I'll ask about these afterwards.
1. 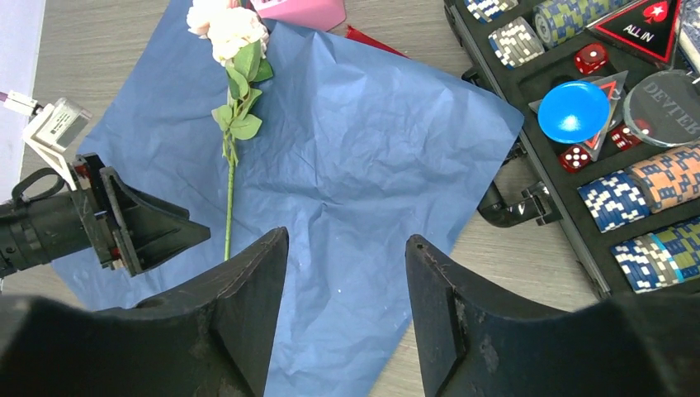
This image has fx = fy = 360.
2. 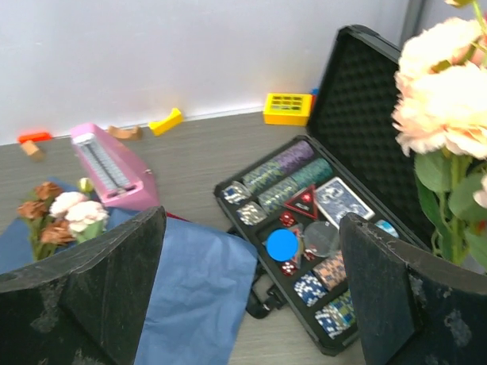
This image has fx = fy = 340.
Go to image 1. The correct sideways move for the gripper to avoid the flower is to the right.
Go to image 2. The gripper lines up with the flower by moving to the right.
